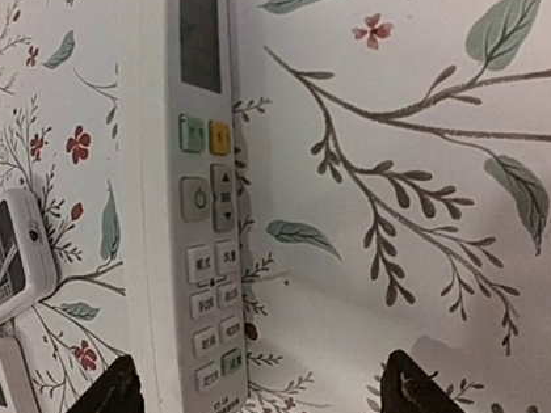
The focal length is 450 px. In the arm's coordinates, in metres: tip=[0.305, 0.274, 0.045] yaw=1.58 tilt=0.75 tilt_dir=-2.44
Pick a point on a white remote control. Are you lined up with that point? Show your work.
White remote control: at (177, 150)
Where the gripper would land, going straight down: (321, 334)
Offset right in the image ≈ -0.027 m
Offset up in the image ≈ 0.054 m
Image right, in the arm's axes = (cos(yaw), sin(yaw)) = (cos(1.58), sin(1.58)) = (-0.009, 1.000)
Image up, in the arm's axes = (-sin(yaw), cos(yaw)) = (-1.000, -0.009)
Move = offset right * image right + offset up * image up = -0.027 * (-0.009, 1.000) + 0.054 * (-1.000, -0.009) = (-0.054, -0.027) m
Target = tip + move = (0.305, 0.274) + (-0.054, -0.027) = (0.251, 0.247) m
Distance to move = sqrt((-0.054)^2 + (-0.027)^2) = 0.060 m
Lined up (within 0.02 m)? 0.060 >= 0.02, so no
